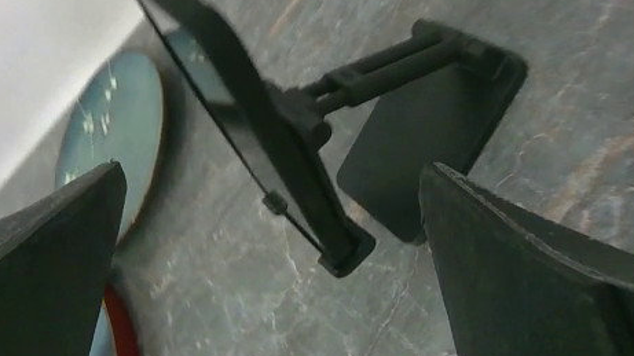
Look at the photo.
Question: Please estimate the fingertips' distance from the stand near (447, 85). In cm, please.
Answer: 17.6 cm

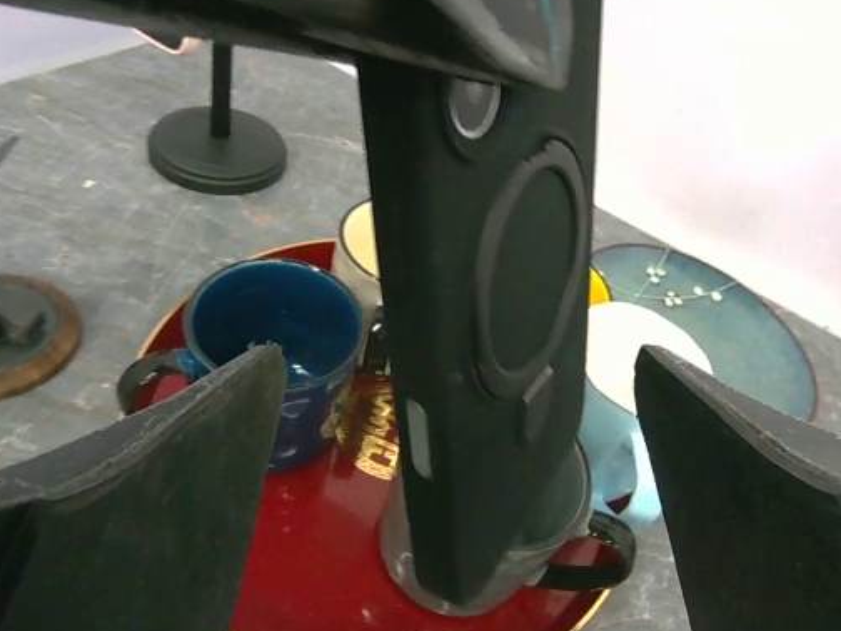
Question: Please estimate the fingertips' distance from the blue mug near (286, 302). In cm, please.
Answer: 24.3 cm

